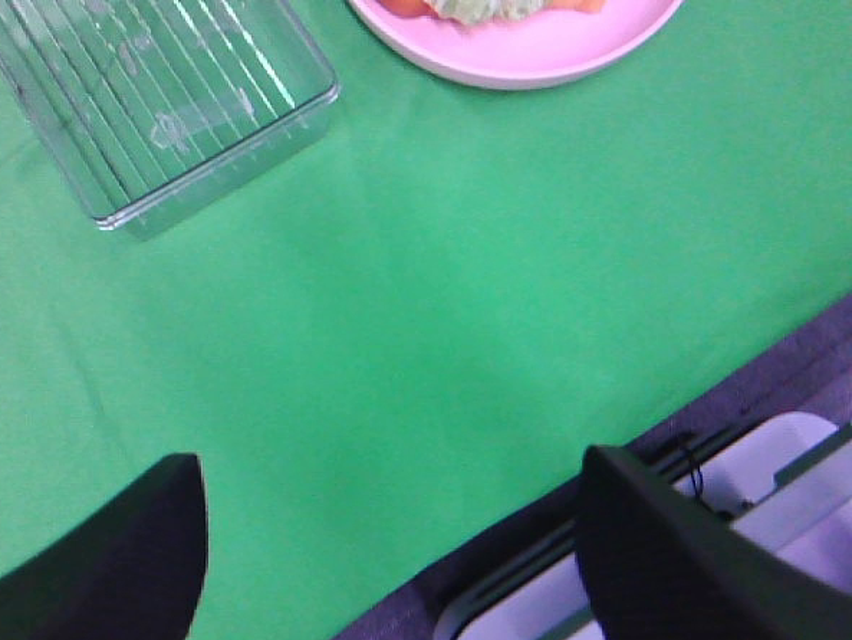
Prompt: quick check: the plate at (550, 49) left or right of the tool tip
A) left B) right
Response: B) right

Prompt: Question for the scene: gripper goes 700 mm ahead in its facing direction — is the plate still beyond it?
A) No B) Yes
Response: A) No

